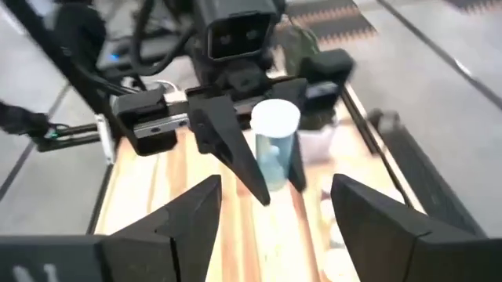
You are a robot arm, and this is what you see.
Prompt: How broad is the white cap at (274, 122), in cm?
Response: 2.8 cm

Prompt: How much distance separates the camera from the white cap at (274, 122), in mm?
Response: 145 mm

